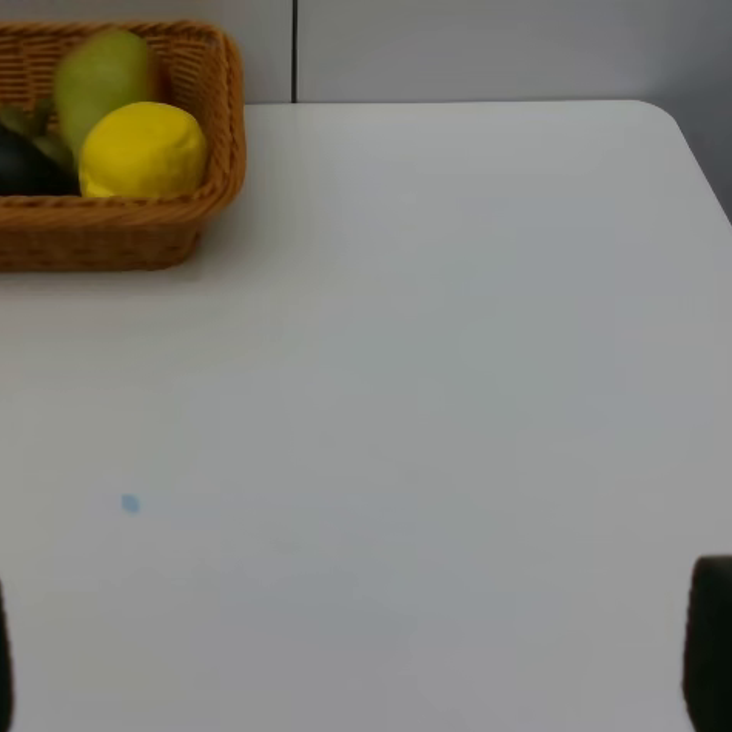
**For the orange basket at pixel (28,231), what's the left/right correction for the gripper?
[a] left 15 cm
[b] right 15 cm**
[a] left 15 cm

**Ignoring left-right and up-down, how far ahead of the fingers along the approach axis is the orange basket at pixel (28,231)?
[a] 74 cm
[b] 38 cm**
[b] 38 cm

